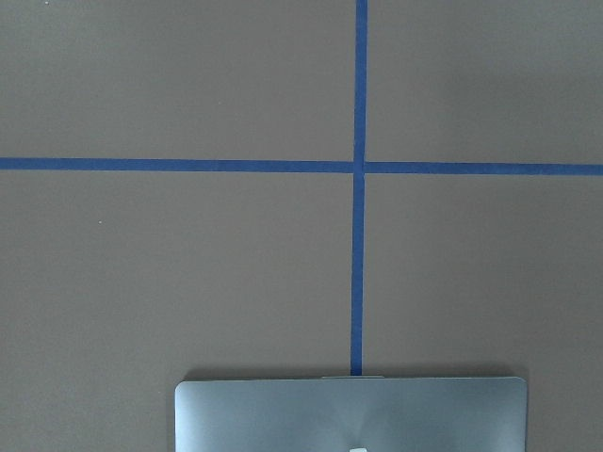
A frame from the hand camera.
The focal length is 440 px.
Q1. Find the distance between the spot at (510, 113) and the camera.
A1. 0.383 meters

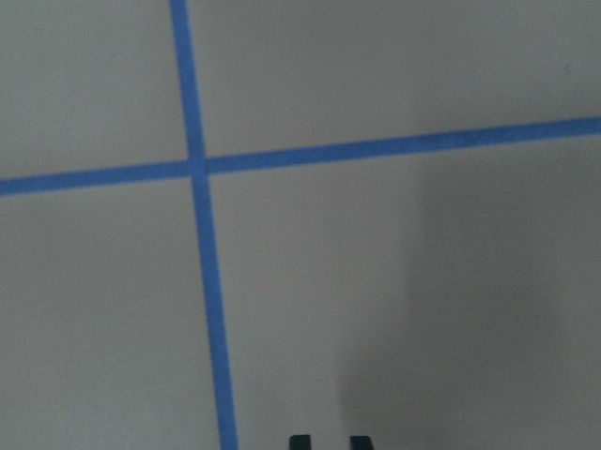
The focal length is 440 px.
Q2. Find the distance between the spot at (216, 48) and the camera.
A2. 0.238 meters

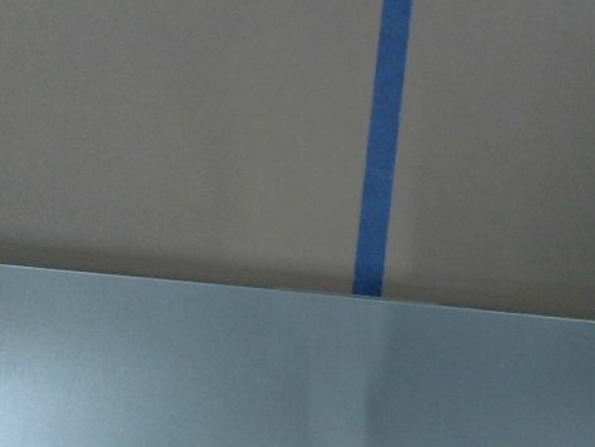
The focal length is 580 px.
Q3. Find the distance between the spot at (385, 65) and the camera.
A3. 0.201 meters

